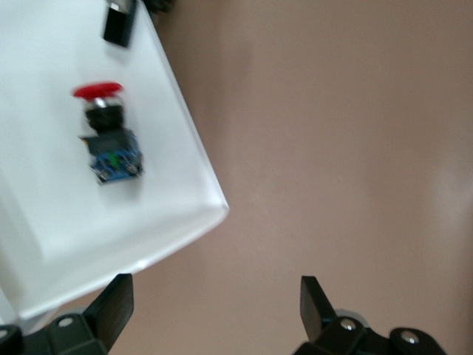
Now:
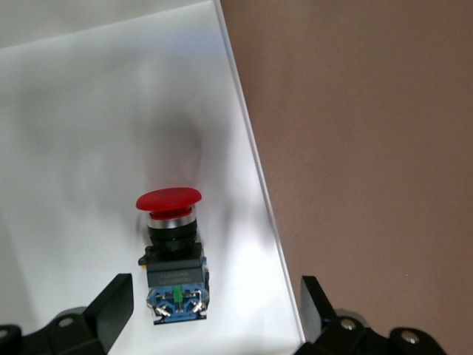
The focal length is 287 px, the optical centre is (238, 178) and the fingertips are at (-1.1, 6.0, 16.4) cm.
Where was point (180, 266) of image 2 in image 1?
[111, 136]
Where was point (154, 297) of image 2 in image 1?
[96, 164]
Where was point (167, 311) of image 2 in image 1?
[107, 174]
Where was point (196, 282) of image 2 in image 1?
[126, 149]
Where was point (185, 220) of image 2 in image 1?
[111, 103]
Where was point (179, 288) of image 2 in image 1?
[114, 155]
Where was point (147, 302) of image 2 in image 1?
[91, 167]
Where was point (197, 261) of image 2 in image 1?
[124, 131]
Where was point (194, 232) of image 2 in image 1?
[120, 112]
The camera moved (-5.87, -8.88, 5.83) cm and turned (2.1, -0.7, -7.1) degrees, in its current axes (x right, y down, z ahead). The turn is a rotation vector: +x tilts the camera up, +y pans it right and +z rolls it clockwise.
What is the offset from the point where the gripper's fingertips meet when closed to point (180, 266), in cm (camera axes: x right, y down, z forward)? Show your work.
Same point in image 1: (111, 136)
Lens distortion: small
Without the rotation = (111, 136) rotated by (-2.1, 0.7, 7.1) degrees = (121, 132)
Shift in y = 132 - 266 = -134 px
Pixels from centre = 132 - 178 = -46 px
Depth = (focal length · move down - pixels from centre · move ahead) / shift = (287 · (-8.88) - (-46) · 5.83) / (-134) = (-2548.56 - (-268.18)) / (-134) = -2280.38 / (-134) = 17.0 cm
Right of the camera = (x - centre x) · depth / focal length = (180 - 238) · 17.0 / 287 = -3.4 cm
Down from the camera = (y - centre y) · depth / focal length = (266 - 178) · 17.0 / 287 = 5.2 cm
Offset = (right, down, depth) - fingertips = (-3.4, 5.2, 17.0) - (-1.1, 6.0, 16.4) = (-2.3, -0.8, 0.6) cm
Between the fingers? maybe
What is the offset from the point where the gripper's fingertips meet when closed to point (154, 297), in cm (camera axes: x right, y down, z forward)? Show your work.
Same point in image 1: (96, 164)
Lens distortion: small
Without the rotation = (96, 164) rotated by (-2.1, 0.7, 7.1) degrees = (103, 157)
Shift in y = 157 - 297 = -140 px
Pixels from centre = 157 - 178 = -21 px
Depth = (focal length · move down - pixels from centre · move ahead) / shift = (287 · (-8.88) - (-21) · 5.83) / (-140) = (-2548.56 - (-122.43)) / (-140) = -2426.13 / (-140) = 17.3 cm
Right of the camera = (x - centre x) · depth / focal length = (154 - 238) · 17.3 / 287 = -5.1 cm
Down from the camera = (y - centre y) · depth / focal length = (297 - 178) · 17.3 / 287 = 7.2 cm
Offset = (right, down, depth) - fingertips = (-5.1, 7.2, 17.3) - (-1.1, 6.0, 16.4) = (-4.0, 1.2, 0.9) cm
Between the fingers? maybe
